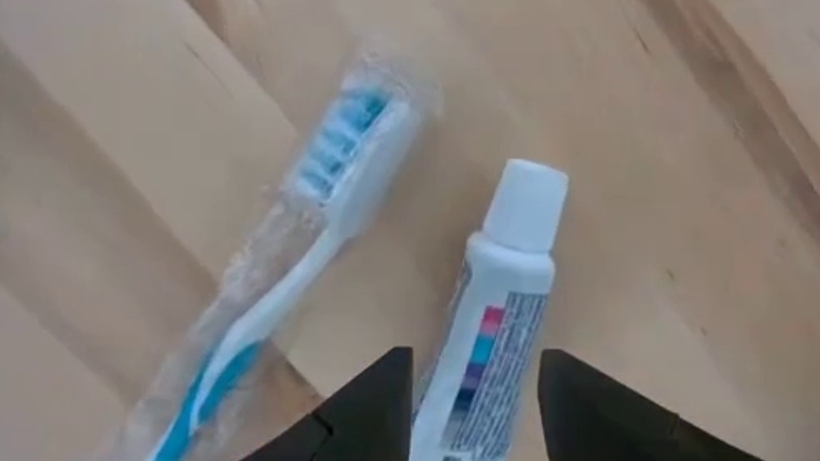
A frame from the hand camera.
(1) If paper is unrolled rightward across the image from beyond both, which of the wrapped toothbrush at pixel (281, 306) or the small white tube at pixel (493, 339) vanishes under it second?
Solution: The small white tube
(2) Suppose a calibration error shifted a marker from the wrapped toothbrush at pixel (281, 306) to the small white tube at pixel (493, 339). In which direction is the shift, right or left?
Solution: Right
